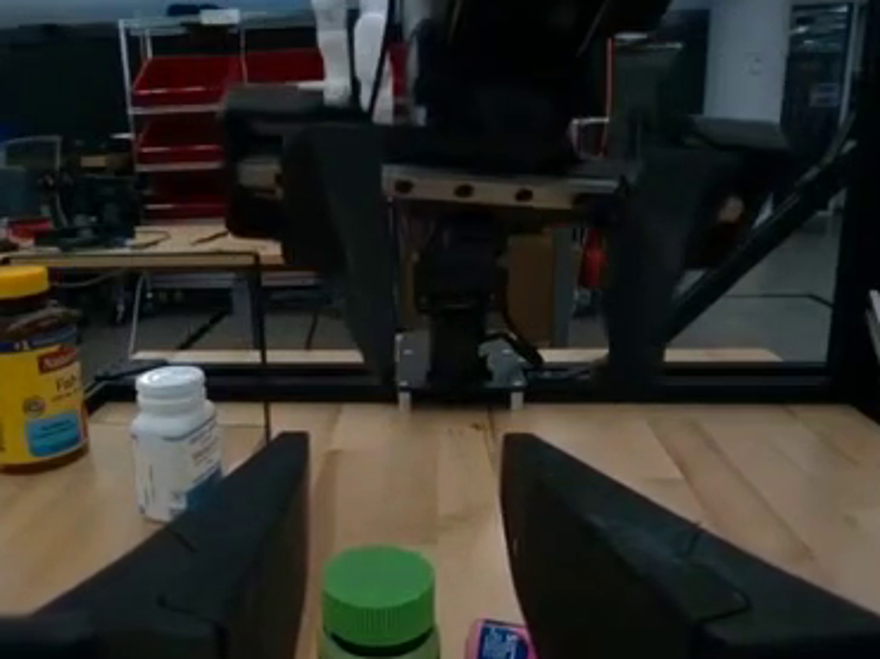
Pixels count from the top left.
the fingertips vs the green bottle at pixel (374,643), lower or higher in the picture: Higher.
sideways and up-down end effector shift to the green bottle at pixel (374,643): 1 millimetre to the left / 143 millimetres down.
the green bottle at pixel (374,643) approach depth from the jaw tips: 128 millimetres.
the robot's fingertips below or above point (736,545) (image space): Above.
